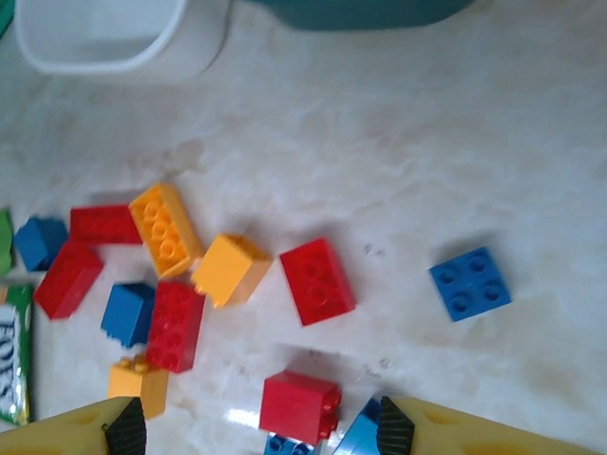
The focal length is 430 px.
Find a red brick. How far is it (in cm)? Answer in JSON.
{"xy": [299, 404], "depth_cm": 25.4}
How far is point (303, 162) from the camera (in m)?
0.29
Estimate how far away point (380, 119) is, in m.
0.27
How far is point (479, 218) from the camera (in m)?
0.24
